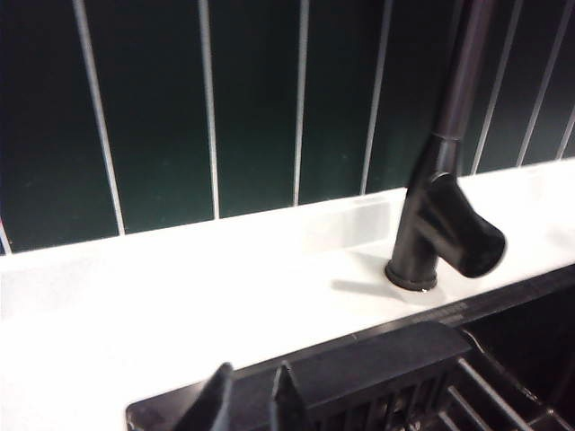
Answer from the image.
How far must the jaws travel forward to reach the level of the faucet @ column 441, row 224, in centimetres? 21
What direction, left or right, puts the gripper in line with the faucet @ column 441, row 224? right
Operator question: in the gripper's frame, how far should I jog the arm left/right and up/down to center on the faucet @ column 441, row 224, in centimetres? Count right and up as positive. (12, -8)
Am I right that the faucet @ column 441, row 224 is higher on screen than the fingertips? yes
